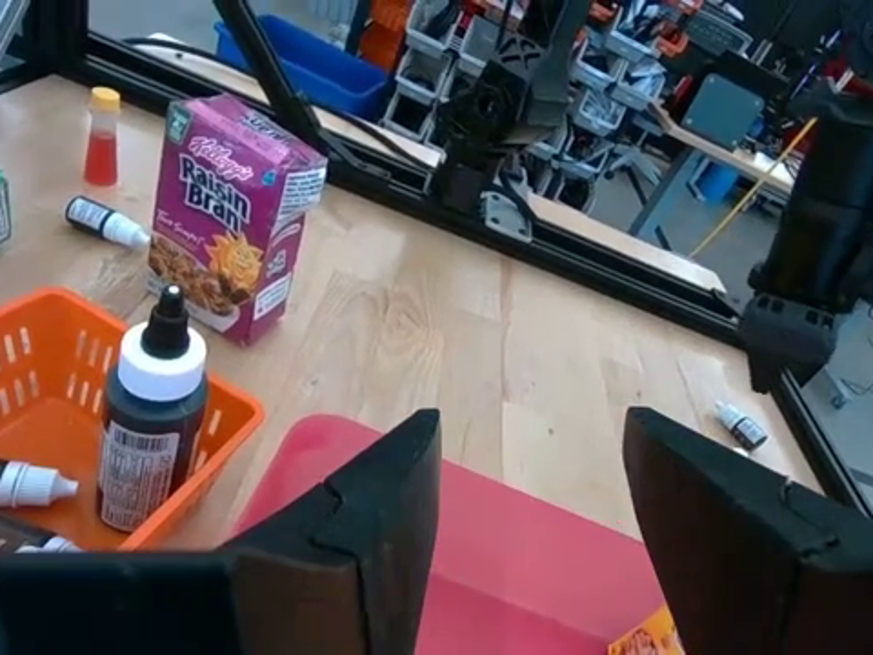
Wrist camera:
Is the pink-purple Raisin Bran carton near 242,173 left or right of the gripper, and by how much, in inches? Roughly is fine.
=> 5 in left
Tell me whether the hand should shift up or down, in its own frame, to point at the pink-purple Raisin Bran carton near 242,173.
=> up
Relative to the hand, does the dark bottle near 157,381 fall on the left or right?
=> left
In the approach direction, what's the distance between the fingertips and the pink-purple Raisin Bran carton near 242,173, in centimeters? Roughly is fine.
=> around 20 cm
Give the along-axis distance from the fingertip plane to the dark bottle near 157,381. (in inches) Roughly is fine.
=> around 3 in
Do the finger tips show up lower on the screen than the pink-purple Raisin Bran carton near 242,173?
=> yes
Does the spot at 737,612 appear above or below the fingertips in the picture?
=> below
